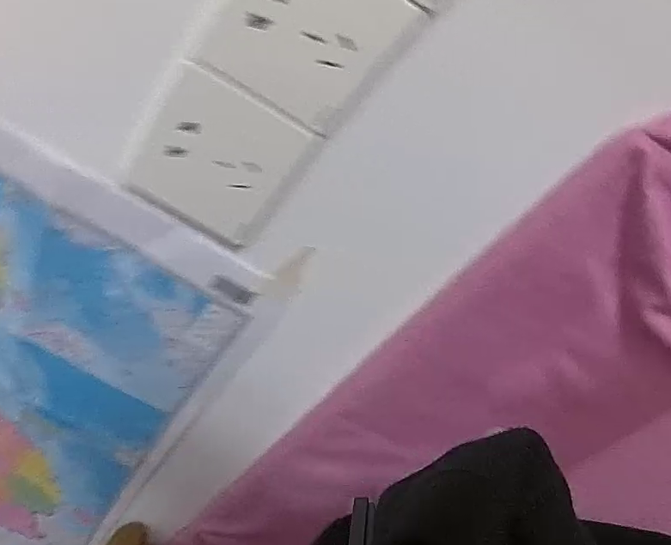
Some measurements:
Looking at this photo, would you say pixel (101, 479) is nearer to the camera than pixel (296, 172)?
no
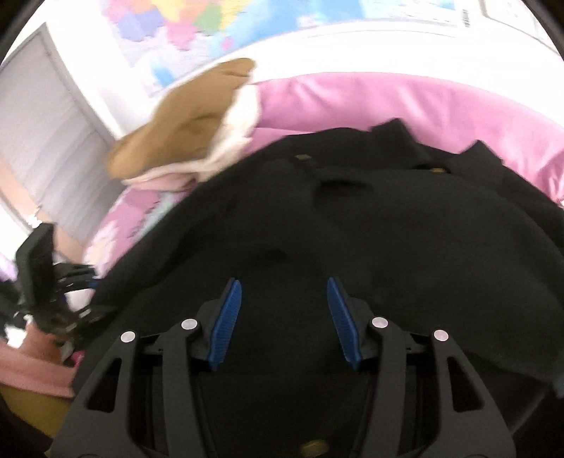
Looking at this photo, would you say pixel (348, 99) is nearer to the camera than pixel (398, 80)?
no
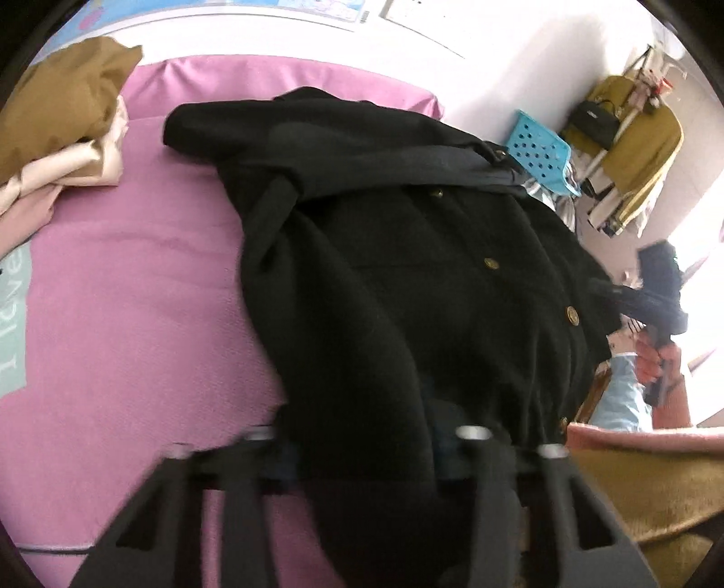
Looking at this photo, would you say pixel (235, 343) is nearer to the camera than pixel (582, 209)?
yes
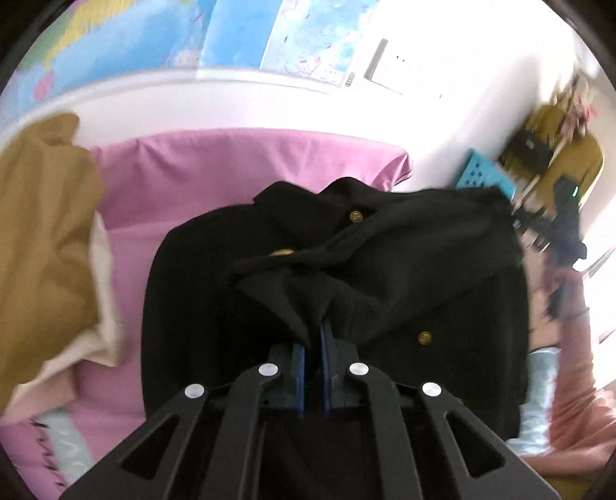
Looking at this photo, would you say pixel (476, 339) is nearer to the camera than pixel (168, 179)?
yes
